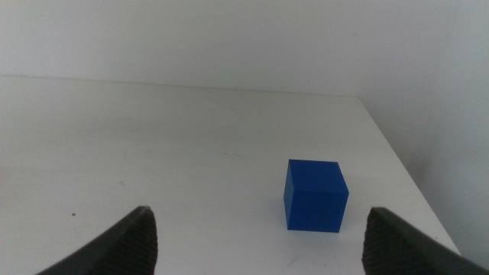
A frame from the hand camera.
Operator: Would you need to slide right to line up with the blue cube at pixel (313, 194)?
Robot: yep
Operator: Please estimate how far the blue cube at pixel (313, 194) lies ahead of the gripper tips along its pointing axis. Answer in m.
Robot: 0.178m
